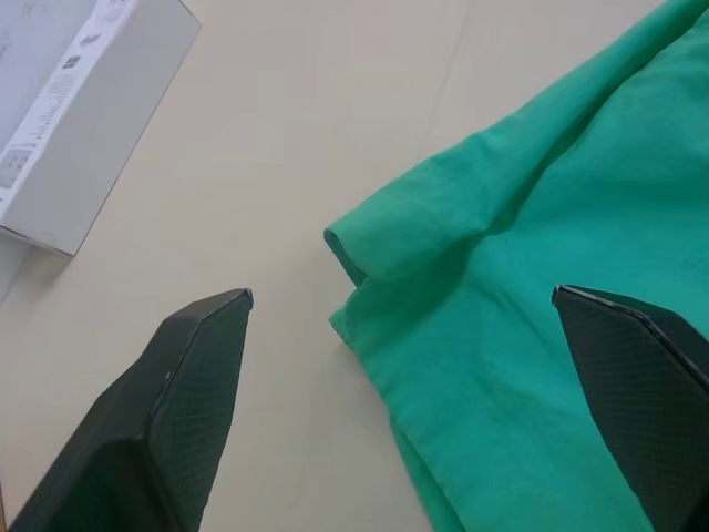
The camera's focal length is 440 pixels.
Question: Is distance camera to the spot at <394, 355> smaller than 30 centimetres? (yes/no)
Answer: Yes.

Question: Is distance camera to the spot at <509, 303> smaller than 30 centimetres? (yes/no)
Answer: Yes.

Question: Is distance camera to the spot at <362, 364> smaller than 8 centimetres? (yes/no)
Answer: No.

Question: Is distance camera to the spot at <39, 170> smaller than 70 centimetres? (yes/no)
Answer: Yes.

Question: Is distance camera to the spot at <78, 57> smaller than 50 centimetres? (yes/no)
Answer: Yes.

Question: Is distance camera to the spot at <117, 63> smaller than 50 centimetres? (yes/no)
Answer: Yes.

